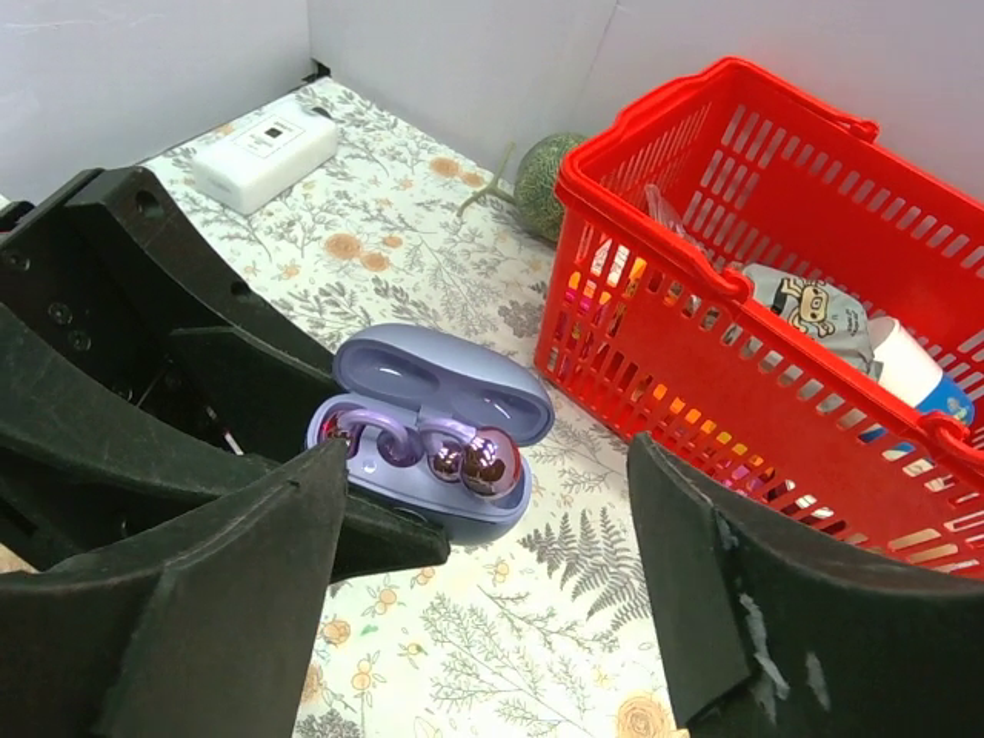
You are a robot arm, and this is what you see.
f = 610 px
Is the separation between the charging case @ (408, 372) and the tool tip below 6.9cm? Yes or no? Answer: Yes.
How far into the scene is the earbud @ (489, 462), counting from the camera, in cm? No need to be exact. Answer: 15cm.
